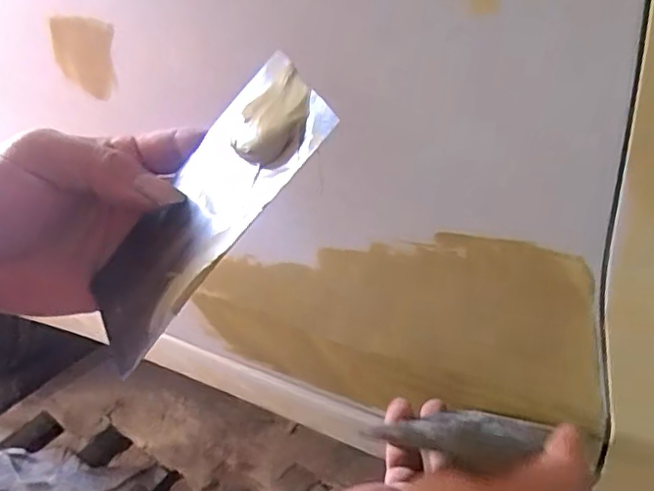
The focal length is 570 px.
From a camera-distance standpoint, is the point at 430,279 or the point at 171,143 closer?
the point at 171,143

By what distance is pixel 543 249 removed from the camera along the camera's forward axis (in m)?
0.285

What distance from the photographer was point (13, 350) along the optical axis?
99.4 cm

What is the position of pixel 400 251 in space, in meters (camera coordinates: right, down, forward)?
(0.044, 0.004, 0.337)

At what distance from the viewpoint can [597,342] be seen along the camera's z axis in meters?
0.282

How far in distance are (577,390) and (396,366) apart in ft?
0.370

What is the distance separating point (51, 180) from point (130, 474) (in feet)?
2.389

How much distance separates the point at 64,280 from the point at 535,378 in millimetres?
245

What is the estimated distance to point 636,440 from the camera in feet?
0.950

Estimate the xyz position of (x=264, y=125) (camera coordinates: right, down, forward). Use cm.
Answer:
(-2.5, -4.8, 23.3)

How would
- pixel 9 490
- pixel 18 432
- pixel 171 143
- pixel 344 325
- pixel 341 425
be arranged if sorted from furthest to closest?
pixel 18 432
pixel 9 490
pixel 341 425
pixel 344 325
pixel 171 143

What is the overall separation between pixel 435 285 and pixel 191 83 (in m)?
0.251

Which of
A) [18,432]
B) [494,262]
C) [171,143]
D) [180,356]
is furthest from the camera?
[18,432]

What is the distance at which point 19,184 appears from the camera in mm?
244

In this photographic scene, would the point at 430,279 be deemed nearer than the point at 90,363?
Yes

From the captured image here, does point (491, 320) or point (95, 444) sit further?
point (95, 444)

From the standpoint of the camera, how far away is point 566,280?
28.5cm

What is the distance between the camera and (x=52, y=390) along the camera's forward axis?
40.12 inches

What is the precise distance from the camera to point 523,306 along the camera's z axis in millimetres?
304

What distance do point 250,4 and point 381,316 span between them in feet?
0.687

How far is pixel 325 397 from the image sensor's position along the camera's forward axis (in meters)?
0.478

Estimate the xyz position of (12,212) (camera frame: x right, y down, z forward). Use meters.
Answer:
(-0.130, -0.014, 0.249)

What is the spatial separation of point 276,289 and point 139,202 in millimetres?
170
